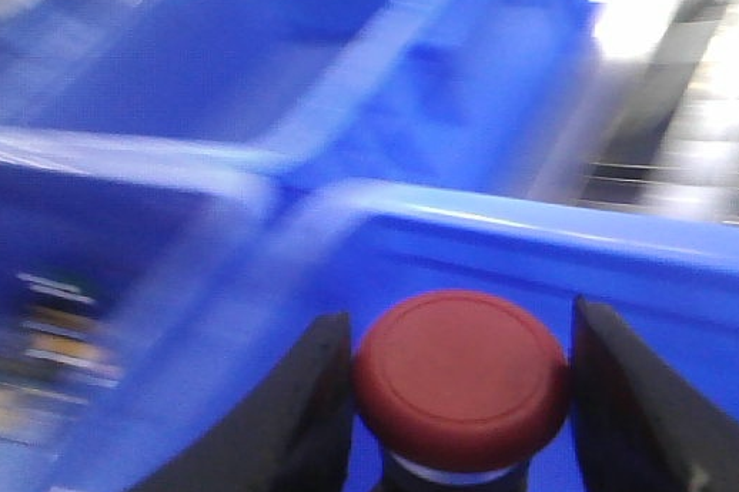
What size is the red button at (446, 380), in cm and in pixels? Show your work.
Actual span ≈ 3.1 cm
Edges: (354, 380), (567, 380)
Apparent span = 567 - 354 = 213 px
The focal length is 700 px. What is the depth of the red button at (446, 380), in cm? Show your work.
Distance from the camera = focal length × actual span / apparent span = 700 × 3.1 / 213 = 10.2 cm
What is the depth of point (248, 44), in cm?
77.6
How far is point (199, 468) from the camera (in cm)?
7.2
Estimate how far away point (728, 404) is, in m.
0.24
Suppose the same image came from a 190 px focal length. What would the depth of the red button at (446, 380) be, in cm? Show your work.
Distance from the camera = focal length × actual span / apparent span = 190 × 3.1 / 213 = 2.8 cm
